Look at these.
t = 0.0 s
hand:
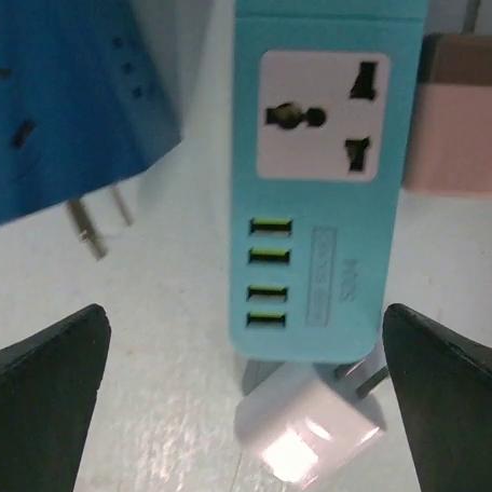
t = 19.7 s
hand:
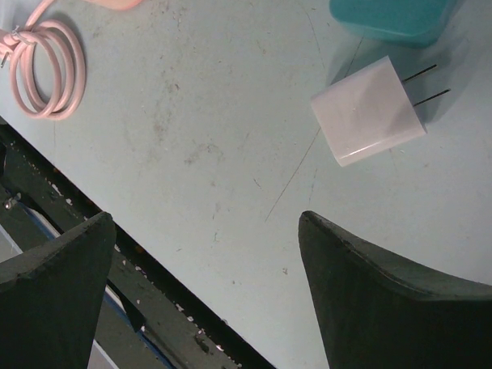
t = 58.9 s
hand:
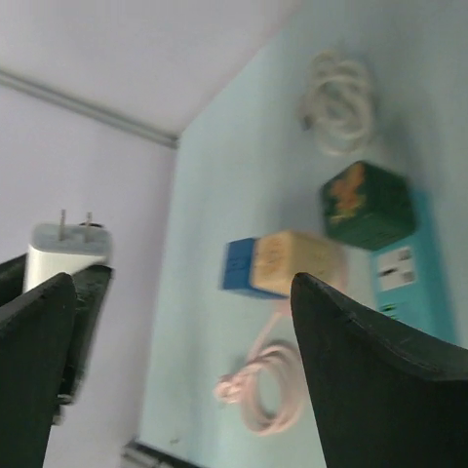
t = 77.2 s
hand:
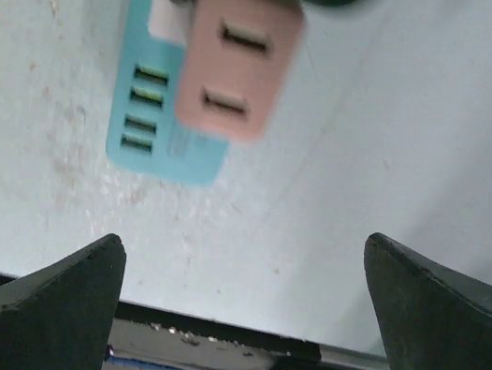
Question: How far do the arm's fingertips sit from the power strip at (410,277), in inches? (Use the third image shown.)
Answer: The fingertips are 10.6 in from the power strip at (410,277).

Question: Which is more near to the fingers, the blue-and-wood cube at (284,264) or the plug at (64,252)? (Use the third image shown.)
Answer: The answer is the plug.

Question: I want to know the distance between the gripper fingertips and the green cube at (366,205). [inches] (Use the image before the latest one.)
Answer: roughly 9.1 in

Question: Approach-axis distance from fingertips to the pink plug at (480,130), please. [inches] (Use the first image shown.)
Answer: 1.2 in or so.

